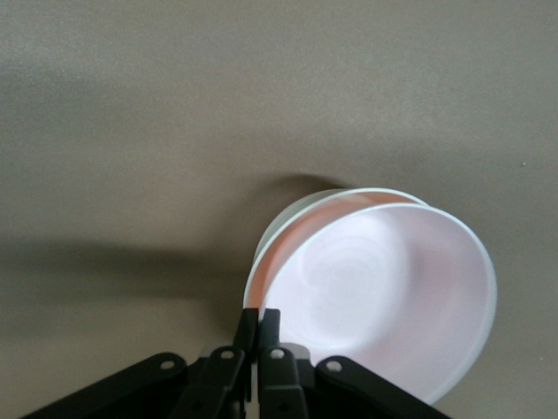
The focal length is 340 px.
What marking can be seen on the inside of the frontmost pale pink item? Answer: It has faint circular rings at its bottom.
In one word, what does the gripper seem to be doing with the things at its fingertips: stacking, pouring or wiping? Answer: Stacking
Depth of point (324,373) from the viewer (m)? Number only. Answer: 0.108
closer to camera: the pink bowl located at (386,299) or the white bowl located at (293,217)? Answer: white bowl
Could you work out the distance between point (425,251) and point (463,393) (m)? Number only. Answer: 0.168
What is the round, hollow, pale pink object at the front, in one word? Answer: Bowl
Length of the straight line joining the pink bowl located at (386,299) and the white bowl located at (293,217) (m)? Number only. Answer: 0.081
